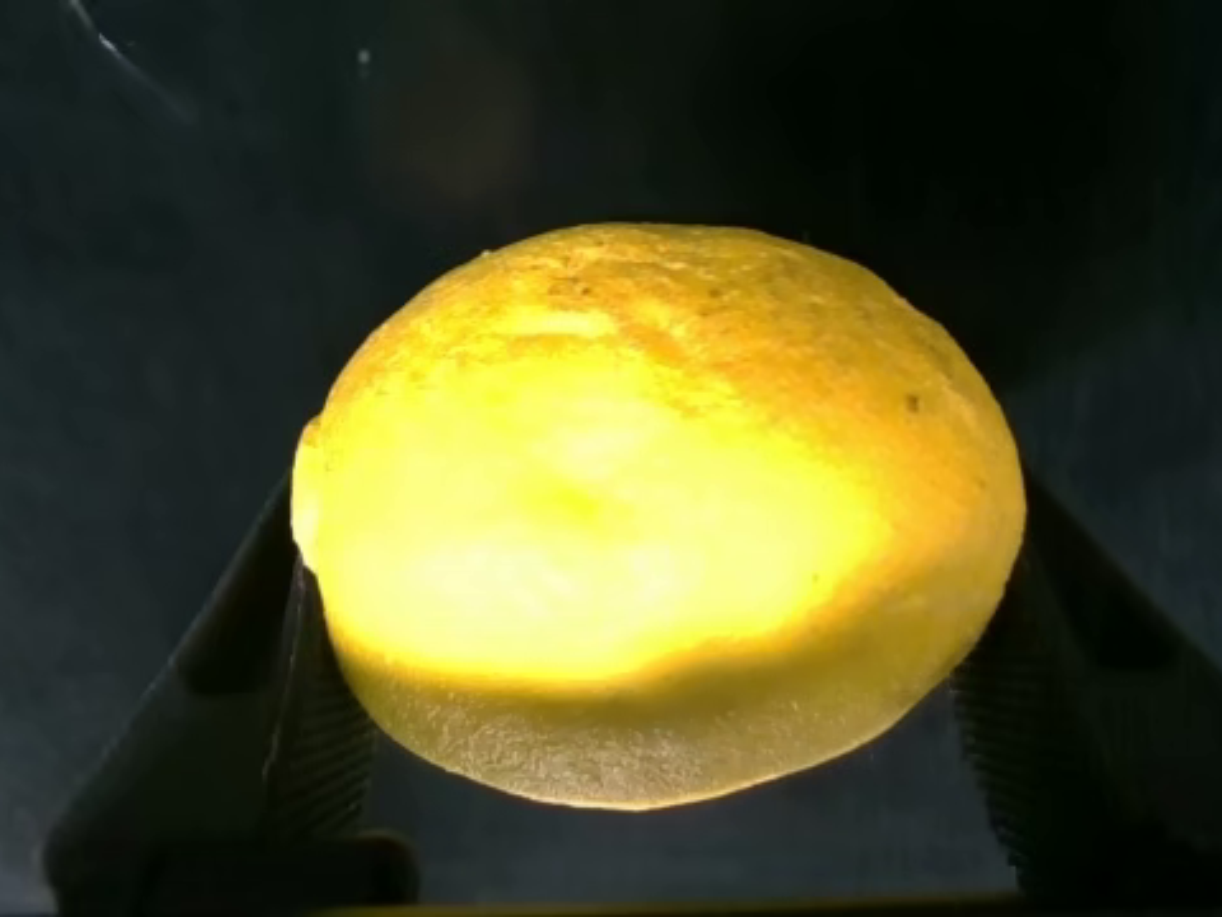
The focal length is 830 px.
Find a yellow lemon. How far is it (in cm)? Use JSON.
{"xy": [658, 485], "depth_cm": 6.9}
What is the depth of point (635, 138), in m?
0.091
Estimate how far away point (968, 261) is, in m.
0.101
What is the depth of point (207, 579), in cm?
13.8
